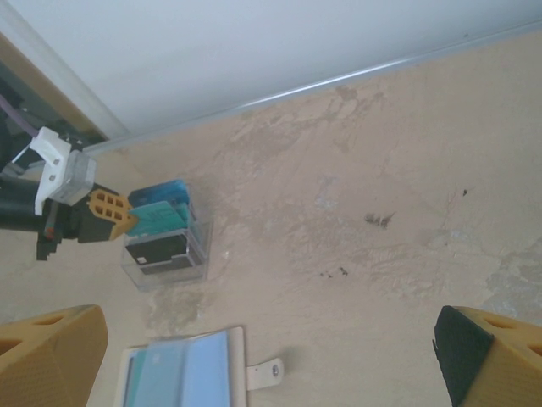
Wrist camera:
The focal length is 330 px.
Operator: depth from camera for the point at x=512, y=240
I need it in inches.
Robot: Roughly 12.9 inches
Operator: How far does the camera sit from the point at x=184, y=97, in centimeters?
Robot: Roughly 71.7 centimeters
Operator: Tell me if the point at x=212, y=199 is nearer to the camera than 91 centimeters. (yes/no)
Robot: Yes
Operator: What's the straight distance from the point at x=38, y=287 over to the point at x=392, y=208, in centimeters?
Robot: Roughly 56.0 centimeters
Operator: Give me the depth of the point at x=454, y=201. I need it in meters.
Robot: Roughly 0.373 meters
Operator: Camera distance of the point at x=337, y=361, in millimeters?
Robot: Roughly 324 millimeters
